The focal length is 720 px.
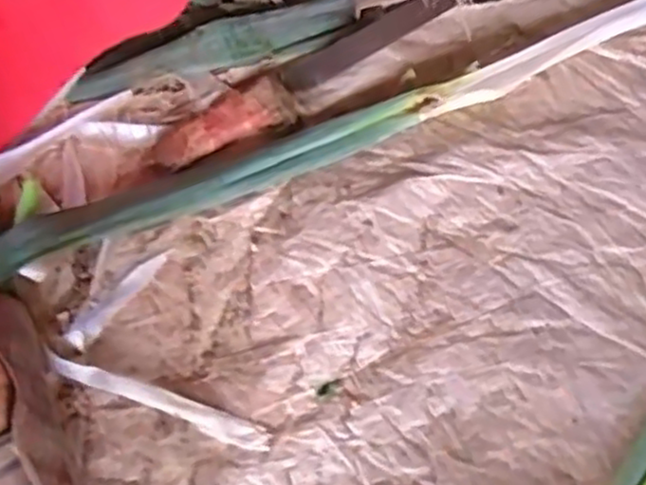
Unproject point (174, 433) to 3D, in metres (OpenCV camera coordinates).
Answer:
(-0.114, 0.145, 0.552)

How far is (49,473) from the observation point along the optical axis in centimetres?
50.6

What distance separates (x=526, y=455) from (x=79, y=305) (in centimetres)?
36.8

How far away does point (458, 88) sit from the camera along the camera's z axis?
0.65 m

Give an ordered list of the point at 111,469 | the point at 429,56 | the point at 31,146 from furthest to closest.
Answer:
1. the point at 429,56
2. the point at 31,146
3. the point at 111,469

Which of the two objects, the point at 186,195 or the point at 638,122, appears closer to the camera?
the point at 186,195

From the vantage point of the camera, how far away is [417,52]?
2.263 feet

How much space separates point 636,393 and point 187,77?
18.07 inches

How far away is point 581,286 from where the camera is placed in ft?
2.00

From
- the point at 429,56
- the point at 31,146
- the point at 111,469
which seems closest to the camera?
the point at 111,469

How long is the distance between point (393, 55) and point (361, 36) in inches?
1.38

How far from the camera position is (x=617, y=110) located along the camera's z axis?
0.67 meters

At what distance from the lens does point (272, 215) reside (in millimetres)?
620

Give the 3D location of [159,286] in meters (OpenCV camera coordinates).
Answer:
(-0.135, 0.036, 0.594)

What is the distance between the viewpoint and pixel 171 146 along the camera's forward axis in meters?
0.63

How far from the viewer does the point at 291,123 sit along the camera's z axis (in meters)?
0.65

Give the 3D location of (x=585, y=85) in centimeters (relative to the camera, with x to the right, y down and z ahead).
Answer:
(24.7, -14.8, 68.6)

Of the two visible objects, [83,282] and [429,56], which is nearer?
[83,282]

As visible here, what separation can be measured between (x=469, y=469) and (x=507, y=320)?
0.12 metres

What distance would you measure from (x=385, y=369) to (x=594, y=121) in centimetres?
30.1

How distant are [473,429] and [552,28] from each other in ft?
1.30

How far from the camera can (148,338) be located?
1.906 ft

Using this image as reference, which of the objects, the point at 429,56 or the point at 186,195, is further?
the point at 429,56
